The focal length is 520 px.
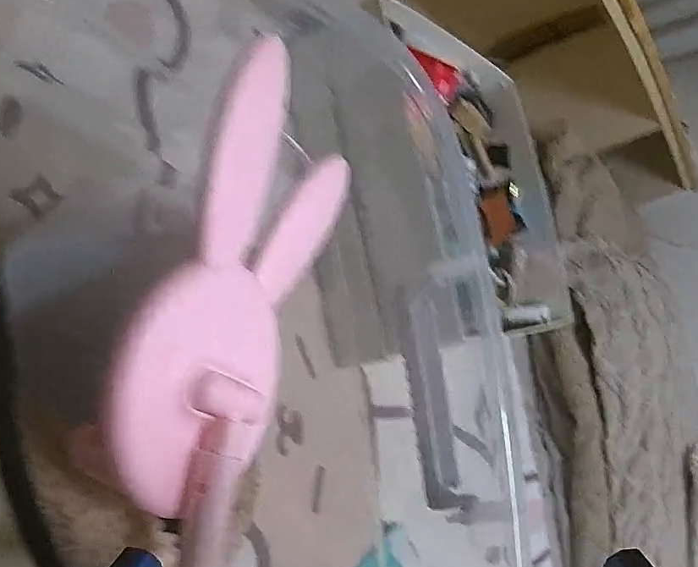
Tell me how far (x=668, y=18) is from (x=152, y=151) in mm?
1055

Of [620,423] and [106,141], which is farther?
[620,423]

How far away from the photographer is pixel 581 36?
2.760 ft

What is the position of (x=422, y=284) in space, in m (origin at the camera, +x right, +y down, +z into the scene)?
(0.028, 0.000, 0.200)

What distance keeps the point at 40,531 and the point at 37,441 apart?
25 mm

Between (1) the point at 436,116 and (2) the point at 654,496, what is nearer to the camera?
(1) the point at 436,116

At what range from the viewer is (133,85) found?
0.328 meters

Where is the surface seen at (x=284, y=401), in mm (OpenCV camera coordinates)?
(-47, 85, 373)

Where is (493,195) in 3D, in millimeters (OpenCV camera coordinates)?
(142, -93, 509)

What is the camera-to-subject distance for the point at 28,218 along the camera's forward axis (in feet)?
0.821

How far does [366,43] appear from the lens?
0.561 ft

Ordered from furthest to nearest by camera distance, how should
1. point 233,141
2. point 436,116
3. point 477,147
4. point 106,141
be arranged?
point 477,147, point 106,141, point 436,116, point 233,141

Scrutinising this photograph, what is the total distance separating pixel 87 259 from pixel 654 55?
0.710 metres

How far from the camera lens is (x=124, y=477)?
0.375ft

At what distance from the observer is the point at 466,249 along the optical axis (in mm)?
193

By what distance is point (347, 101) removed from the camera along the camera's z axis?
0.192 metres

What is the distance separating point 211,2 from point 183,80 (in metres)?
0.096

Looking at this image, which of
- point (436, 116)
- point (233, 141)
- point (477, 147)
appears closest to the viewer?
point (233, 141)

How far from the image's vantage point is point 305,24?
158mm

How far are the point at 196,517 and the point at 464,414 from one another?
0.104 meters

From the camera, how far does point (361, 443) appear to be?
0.416 m

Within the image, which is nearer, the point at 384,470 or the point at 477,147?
the point at 384,470

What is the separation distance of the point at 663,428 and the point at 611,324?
189 mm
